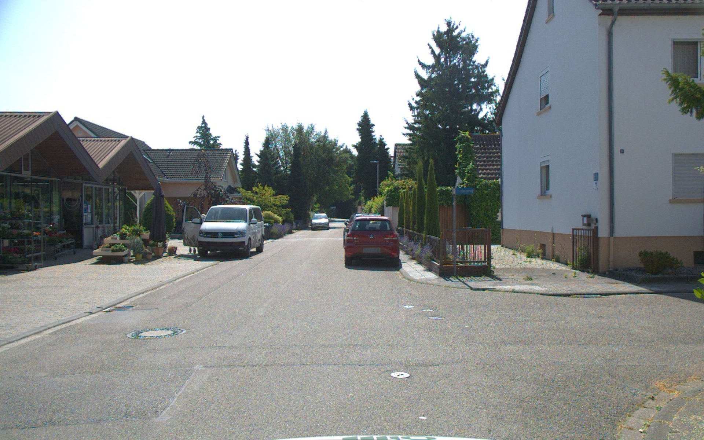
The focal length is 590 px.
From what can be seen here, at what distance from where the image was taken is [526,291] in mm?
12454

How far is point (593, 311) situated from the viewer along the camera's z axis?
31.8 feet

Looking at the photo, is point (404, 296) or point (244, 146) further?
point (244, 146)

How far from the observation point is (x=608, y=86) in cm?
1513

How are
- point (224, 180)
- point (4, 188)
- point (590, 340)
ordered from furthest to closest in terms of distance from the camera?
point (224, 180)
point (4, 188)
point (590, 340)

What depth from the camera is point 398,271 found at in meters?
16.9

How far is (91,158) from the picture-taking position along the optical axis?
21.7 m

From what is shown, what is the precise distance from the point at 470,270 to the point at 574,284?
2.75 metres

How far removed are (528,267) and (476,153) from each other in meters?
15.5

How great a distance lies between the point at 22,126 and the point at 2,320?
420 inches

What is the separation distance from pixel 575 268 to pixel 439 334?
9.58 meters

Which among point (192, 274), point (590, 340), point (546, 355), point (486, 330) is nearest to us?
point (546, 355)

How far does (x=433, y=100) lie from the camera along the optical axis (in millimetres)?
56124

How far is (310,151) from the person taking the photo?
65.4 meters

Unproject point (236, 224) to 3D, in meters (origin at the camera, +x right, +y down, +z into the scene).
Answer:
(-4.60, 0.31, 22.43)

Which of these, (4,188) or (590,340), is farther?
(4,188)

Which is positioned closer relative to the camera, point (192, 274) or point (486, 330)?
point (486, 330)

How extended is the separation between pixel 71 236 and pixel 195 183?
23296 mm

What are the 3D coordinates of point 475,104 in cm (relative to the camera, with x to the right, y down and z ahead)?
(1167, -1065, 5896)

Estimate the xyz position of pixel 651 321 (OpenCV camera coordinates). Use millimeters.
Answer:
(4315, 1467, 8717)

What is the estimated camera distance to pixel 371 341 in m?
7.32

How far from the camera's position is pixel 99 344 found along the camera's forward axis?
757 cm

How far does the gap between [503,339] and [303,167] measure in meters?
57.8
